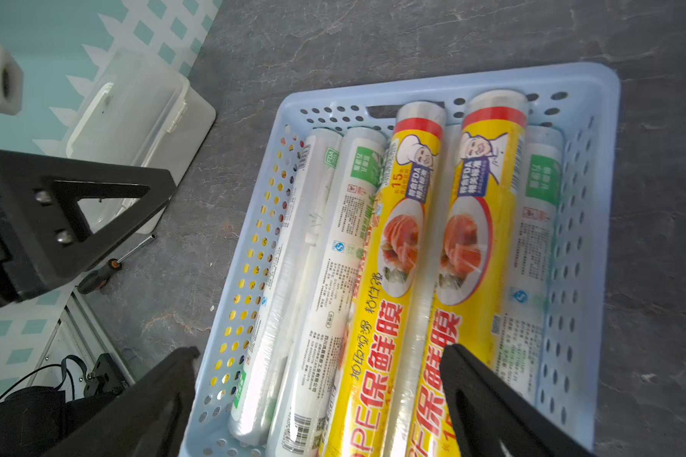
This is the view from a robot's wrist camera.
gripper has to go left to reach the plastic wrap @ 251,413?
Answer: yes
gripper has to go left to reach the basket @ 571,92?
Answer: no
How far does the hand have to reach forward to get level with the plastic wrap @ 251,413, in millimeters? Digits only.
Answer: 78
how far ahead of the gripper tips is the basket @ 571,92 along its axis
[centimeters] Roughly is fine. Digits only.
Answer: 12
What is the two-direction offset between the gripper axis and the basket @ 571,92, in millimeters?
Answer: 166 to the right, then 84 up
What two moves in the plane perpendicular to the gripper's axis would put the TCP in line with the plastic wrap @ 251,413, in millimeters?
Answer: 62 to the left, then 171 down
